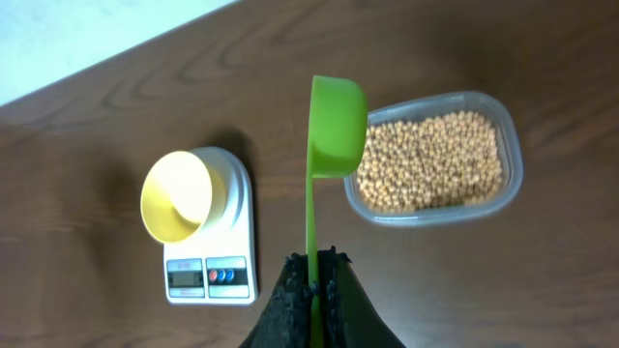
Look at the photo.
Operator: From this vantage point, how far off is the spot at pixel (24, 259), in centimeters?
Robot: 64.5 cm
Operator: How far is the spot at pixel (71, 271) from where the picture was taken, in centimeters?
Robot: 58.1 cm
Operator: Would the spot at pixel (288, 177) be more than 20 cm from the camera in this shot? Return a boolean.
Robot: true
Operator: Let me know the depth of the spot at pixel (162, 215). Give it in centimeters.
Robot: 43.2 cm
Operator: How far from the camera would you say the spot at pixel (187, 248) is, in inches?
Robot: 17.9 in
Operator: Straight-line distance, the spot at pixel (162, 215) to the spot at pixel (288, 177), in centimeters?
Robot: 18.1 cm
